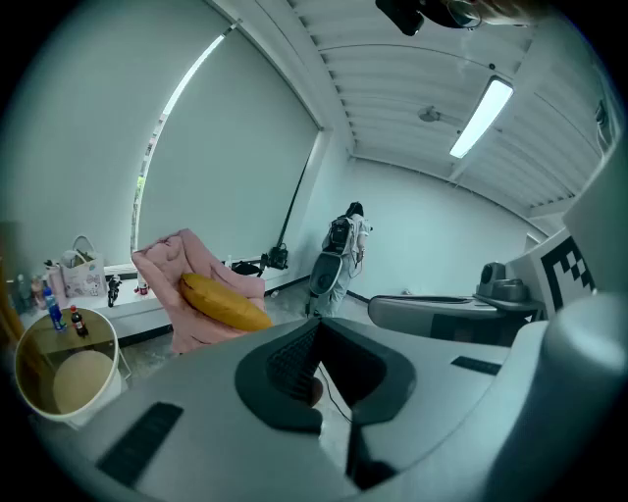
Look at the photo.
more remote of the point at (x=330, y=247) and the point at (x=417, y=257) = The point at (x=417, y=257)
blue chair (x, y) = Not in this picture
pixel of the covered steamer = Not in view
